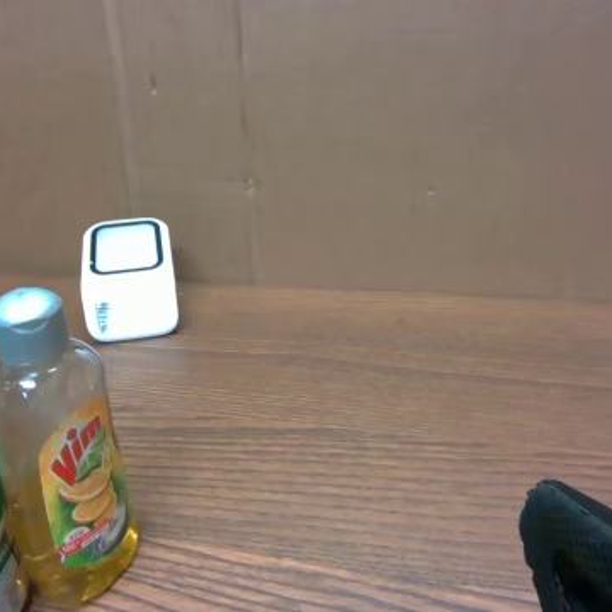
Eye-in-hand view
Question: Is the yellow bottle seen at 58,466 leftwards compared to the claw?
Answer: yep

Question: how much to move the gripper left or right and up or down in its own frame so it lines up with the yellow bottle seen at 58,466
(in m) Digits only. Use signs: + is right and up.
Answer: -0.093, -0.101

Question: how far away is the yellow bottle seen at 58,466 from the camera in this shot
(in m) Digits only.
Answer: 0.251

